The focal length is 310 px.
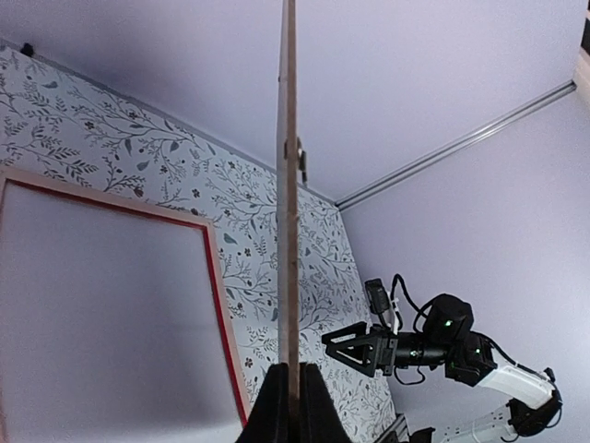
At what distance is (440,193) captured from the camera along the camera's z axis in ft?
2.996

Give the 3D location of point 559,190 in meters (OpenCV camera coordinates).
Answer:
(0.779, -0.078, 0.686)

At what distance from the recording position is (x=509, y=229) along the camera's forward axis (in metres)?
0.763

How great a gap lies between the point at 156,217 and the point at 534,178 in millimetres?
976

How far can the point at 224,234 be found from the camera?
0.537m

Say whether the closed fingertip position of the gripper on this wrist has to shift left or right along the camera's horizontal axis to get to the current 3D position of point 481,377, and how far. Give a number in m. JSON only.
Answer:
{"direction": "right", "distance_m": 0.308}

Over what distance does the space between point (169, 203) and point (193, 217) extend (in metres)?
0.044

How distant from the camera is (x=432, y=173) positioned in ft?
3.080

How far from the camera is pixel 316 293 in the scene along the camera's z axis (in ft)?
2.309

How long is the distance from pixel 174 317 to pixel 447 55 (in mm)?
714

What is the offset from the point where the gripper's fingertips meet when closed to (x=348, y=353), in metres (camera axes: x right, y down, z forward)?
(0.086, 0.155, 0.350)

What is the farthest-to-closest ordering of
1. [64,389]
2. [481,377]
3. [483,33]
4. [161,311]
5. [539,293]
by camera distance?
[539,293] > [483,33] > [481,377] > [161,311] > [64,389]

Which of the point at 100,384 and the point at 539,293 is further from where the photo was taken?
the point at 539,293

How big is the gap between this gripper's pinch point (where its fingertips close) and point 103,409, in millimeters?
295

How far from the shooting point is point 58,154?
0.324m

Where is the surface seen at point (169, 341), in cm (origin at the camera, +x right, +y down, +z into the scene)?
(-15.7, 15.9, 35.9)

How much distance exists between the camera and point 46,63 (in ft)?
1.118

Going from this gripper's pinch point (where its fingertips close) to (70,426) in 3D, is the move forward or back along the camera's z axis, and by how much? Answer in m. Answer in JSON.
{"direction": "forward", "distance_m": 0.115}

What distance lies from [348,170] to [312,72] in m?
0.406

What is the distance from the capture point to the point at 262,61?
1.645 feet

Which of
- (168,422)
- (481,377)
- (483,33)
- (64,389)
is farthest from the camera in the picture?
(483,33)

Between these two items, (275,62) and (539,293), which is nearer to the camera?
(275,62)

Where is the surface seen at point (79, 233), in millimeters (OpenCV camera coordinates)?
(-254, 19, 317)

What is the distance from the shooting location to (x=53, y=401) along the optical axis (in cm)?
20.9

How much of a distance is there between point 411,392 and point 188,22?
105.2 centimetres

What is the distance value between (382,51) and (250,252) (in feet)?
1.513
